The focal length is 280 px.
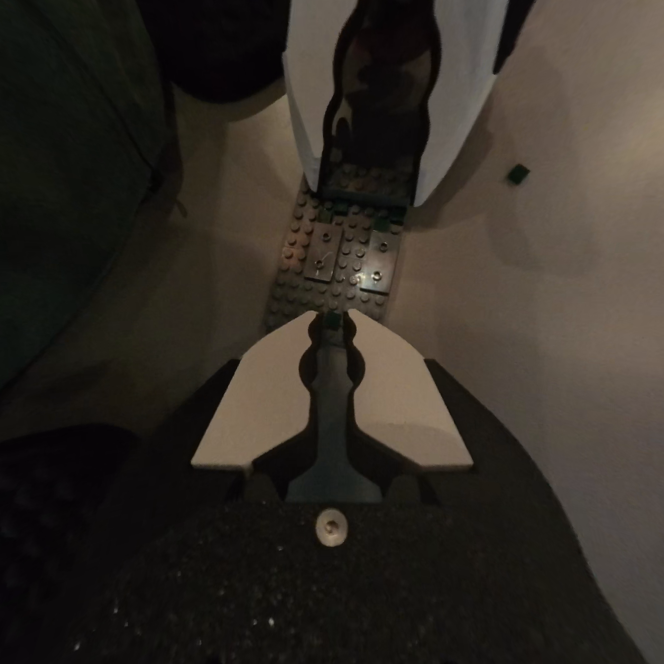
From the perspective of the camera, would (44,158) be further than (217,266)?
No

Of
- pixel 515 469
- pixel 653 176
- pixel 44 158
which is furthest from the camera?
pixel 653 176

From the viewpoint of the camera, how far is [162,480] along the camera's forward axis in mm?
60

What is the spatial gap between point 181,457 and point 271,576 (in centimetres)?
3.5

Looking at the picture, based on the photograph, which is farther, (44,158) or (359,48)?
(359,48)

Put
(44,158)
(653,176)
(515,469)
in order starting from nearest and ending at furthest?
(515,469), (44,158), (653,176)

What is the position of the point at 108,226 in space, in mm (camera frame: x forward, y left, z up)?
(151, 121, 57)

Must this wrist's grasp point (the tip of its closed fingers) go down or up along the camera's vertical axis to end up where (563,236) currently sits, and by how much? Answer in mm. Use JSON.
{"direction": "up", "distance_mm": 43}

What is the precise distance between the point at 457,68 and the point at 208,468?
0.164 metres

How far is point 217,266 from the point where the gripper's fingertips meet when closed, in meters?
0.080

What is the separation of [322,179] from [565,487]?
19.9 centimetres

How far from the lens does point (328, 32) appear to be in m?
0.112

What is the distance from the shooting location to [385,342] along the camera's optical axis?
104 millimetres

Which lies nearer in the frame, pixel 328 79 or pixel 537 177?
pixel 328 79

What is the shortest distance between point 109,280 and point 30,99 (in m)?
0.090

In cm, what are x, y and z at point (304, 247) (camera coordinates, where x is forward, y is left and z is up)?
(16.1, 1.6, 4.9)

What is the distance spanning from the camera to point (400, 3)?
0.141 m

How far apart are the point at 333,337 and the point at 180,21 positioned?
21.2cm

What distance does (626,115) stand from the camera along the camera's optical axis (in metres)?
0.156

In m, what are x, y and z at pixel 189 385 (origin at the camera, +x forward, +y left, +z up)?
(0.160, 0.082, -0.031)

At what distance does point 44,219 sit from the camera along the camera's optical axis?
0.127 m

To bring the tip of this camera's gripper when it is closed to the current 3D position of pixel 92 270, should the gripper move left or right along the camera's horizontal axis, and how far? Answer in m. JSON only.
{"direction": "left", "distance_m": 0.133}

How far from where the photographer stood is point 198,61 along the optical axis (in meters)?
0.169

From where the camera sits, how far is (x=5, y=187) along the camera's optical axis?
111 millimetres

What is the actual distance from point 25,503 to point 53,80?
0.193m

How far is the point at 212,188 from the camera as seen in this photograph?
0.175 meters

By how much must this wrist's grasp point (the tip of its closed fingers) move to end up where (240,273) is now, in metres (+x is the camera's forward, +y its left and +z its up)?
(0.022, 0.054, 0.026)
